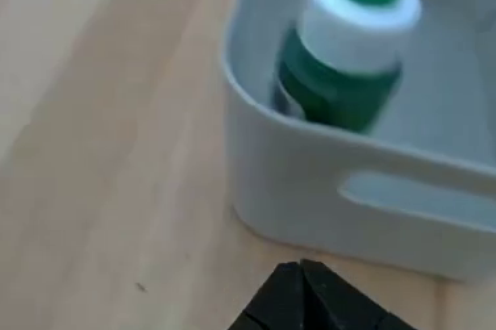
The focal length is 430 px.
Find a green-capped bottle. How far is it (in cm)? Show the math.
Location: (338, 72)
Edge pixels: (297, 20), (401, 52)
Size in the image = sqrt((401 - 297)^2 + (52 - 20)^2) = 109 px
Real size: about 2.8 cm
Depth = focal length * real size / size in the image = 430 * 2.8 / 109 = 11.0 cm
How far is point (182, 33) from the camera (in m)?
0.237
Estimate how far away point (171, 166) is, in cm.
19.4
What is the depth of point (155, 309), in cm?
16.3
